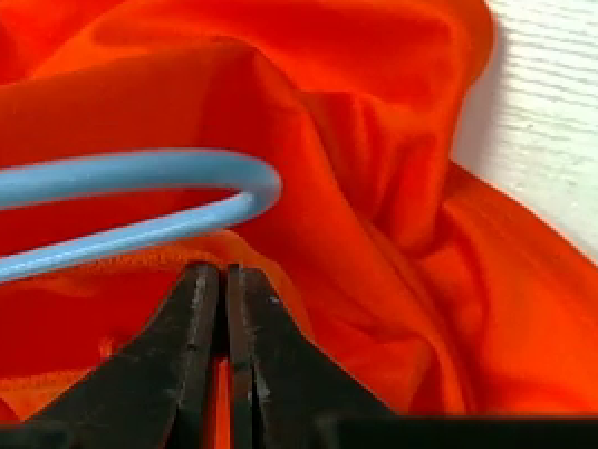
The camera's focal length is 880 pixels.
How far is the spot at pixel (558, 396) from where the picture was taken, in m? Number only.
0.292

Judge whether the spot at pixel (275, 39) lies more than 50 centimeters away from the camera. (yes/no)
No

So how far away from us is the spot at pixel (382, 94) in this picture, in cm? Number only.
32.4

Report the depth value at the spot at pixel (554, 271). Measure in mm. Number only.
298

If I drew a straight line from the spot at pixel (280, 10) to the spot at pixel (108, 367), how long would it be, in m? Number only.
0.256

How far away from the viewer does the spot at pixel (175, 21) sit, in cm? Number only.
34.9

